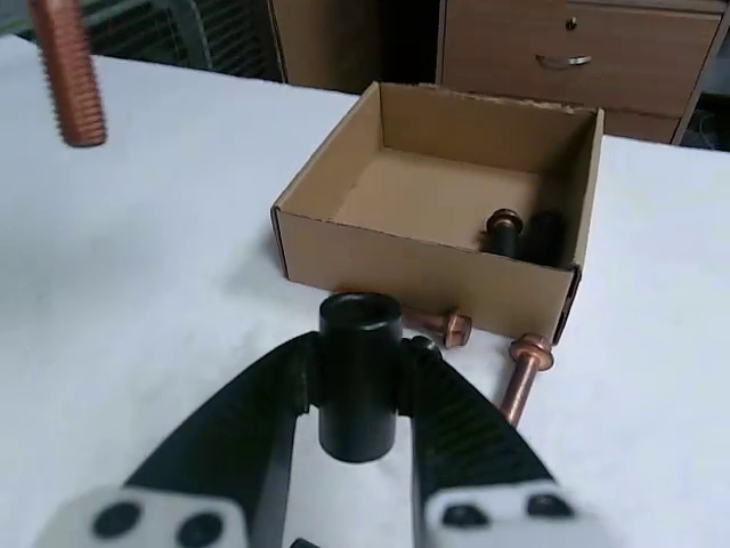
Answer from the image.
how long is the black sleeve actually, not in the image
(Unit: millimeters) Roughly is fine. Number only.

45

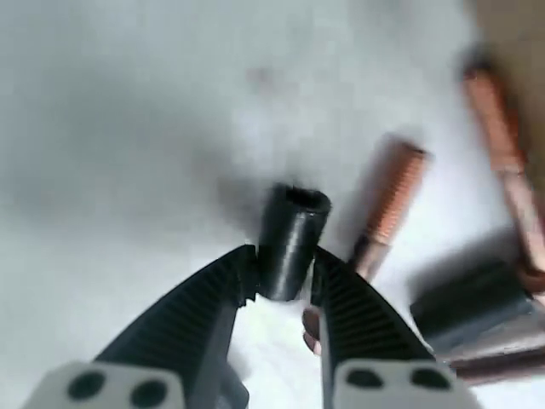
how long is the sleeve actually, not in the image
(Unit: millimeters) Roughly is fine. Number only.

38

